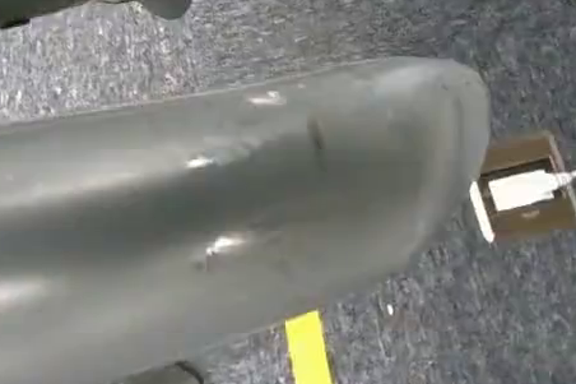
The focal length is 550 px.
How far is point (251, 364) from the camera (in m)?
0.69
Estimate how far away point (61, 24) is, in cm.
84.3
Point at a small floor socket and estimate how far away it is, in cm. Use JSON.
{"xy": [523, 156], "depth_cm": 69.5}
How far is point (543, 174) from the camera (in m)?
0.69
